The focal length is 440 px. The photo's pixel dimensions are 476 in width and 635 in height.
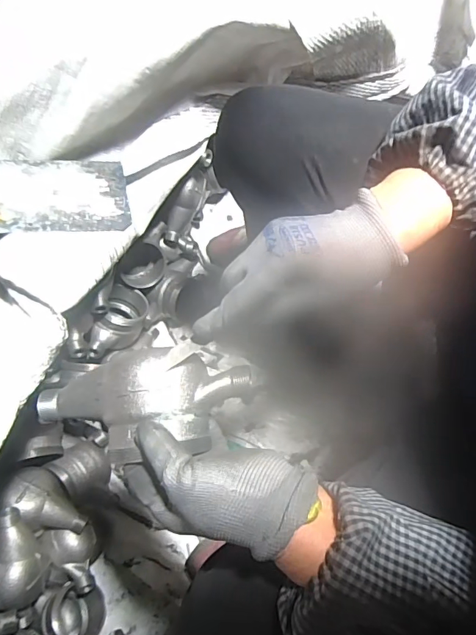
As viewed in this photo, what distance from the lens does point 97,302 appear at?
2.072 ft

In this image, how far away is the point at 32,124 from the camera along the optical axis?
57.1 cm

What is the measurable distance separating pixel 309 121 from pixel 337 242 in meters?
0.156

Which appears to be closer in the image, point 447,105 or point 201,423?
point 447,105

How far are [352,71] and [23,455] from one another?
692mm

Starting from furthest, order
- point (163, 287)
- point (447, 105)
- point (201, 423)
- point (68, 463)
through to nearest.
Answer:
point (163, 287) > point (68, 463) > point (201, 423) > point (447, 105)

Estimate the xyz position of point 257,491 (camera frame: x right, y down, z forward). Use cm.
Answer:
(1.4, 10.5, 26.6)

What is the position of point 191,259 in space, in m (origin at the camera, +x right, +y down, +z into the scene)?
(-0.076, -0.102, 0.791)

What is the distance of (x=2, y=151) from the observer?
59.0 cm

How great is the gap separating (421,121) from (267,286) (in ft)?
0.550

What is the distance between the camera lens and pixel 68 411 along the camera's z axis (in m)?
0.351

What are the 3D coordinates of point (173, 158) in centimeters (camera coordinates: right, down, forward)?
(-8.9, -23.0, 65.0)

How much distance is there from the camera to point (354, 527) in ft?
0.808

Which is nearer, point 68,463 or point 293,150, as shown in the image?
point 293,150

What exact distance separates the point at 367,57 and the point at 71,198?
0.433 meters

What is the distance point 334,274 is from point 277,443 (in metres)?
0.478

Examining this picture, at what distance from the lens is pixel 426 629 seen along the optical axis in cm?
23.3

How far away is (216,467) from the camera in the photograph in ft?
0.902

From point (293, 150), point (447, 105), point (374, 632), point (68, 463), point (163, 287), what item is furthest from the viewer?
point (163, 287)

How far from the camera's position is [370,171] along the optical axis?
330mm

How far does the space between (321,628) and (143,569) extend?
506 millimetres

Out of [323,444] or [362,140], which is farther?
[323,444]

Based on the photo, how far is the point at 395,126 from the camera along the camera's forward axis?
0.330 meters
